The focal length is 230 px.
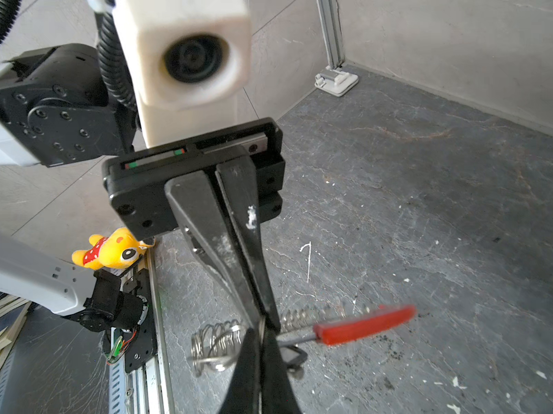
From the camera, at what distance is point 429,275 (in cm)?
33.7

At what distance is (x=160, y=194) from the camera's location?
4.51 inches

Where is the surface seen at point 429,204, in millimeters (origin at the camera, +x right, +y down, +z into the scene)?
(243, -3, 385)

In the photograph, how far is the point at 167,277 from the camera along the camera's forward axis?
0.52 metres

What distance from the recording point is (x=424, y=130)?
0.46 m

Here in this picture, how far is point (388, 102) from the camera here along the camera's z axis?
1.749 ft

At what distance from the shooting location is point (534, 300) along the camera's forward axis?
0.29 m

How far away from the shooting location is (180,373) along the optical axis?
1.308 ft

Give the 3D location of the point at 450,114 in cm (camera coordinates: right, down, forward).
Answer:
(32.5, -16.2, 45.6)

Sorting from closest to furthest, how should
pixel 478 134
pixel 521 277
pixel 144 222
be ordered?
pixel 144 222 < pixel 521 277 < pixel 478 134

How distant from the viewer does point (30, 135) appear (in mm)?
142

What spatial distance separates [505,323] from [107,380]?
648mm

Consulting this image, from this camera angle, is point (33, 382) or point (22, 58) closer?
point (22, 58)

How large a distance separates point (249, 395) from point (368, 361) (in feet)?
1.04

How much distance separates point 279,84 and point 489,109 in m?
0.47

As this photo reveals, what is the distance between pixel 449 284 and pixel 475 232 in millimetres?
82

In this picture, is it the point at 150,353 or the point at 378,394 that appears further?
the point at 150,353
